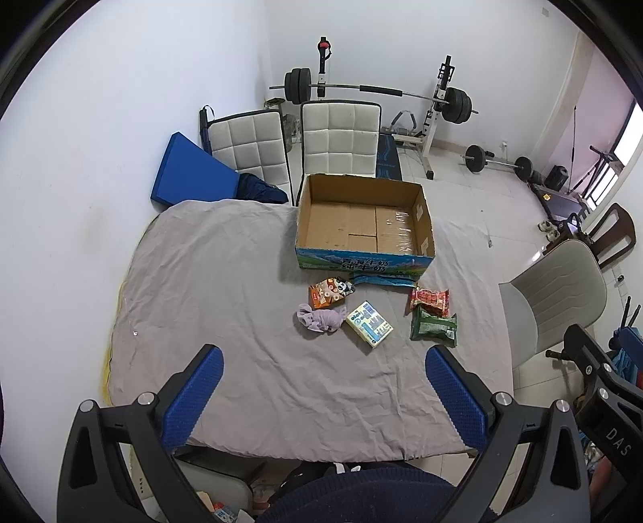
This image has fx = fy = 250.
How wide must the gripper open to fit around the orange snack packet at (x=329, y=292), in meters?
0.061m
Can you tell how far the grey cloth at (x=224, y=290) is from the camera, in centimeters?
61.2cm
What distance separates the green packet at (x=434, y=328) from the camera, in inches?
21.5in
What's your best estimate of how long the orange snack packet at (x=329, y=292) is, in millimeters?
108mm
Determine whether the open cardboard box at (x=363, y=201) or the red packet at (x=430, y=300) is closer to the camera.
The red packet
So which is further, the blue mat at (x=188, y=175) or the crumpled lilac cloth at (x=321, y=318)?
The blue mat
